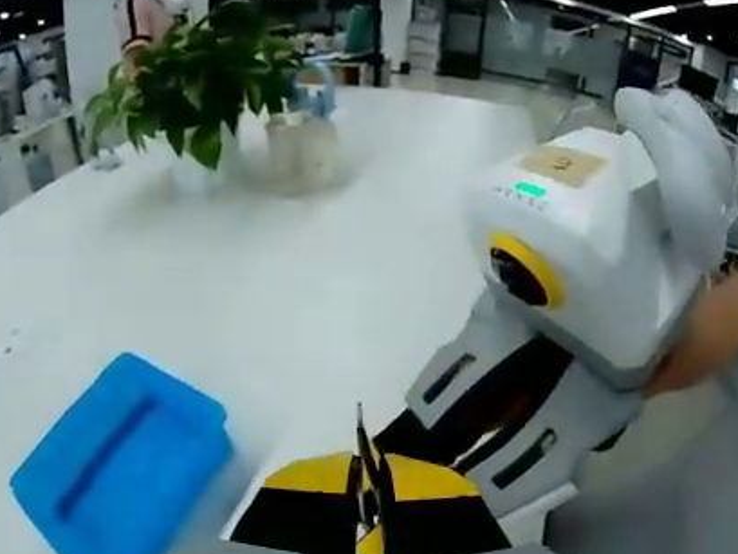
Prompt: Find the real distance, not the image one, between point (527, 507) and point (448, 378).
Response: 6.3cm.

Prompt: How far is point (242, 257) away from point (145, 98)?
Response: 32.2cm.

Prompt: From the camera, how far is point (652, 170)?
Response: 7.6cm.

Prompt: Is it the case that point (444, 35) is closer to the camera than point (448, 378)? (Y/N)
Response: N.

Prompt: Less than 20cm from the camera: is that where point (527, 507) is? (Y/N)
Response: Y.

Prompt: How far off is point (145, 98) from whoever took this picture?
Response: 48.2cm.

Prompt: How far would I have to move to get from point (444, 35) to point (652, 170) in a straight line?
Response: 623.6cm.

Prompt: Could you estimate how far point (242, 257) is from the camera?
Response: 48.0cm.

